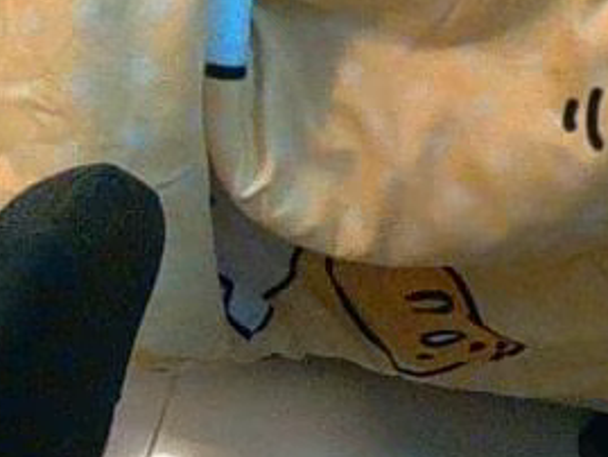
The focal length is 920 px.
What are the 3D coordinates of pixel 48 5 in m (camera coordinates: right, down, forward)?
(-0.097, -0.085, 0.353)

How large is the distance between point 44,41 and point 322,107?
120 millimetres

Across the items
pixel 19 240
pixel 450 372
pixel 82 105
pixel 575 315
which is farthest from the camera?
pixel 450 372

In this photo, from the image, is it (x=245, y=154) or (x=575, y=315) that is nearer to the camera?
(x=245, y=154)

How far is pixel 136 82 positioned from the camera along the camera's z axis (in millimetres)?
356

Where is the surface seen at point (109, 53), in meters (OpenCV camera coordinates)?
(-0.073, -0.066, 0.350)

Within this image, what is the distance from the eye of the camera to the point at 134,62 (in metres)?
0.353

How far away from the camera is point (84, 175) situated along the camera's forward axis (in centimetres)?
9.5

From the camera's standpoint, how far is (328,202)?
1.353ft

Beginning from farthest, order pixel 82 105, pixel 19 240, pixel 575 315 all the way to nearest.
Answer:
pixel 575 315 → pixel 82 105 → pixel 19 240

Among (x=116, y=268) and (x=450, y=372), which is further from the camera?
(x=450, y=372)

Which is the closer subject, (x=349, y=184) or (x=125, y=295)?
(x=125, y=295)

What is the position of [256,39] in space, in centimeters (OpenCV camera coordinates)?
(-2.1, -8.2, 40.3)

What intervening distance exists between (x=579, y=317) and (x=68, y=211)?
0.471 meters

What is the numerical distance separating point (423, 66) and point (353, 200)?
2.62 inches

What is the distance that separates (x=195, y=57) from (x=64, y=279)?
0.955 ft

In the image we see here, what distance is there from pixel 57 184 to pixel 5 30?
30.5cm

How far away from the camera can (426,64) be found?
0.398m

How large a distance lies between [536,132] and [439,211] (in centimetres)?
5.5

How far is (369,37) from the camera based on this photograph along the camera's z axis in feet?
1.322

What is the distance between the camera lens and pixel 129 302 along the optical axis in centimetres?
9.7

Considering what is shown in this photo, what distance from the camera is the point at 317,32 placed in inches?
15.93

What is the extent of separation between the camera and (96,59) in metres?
0.350
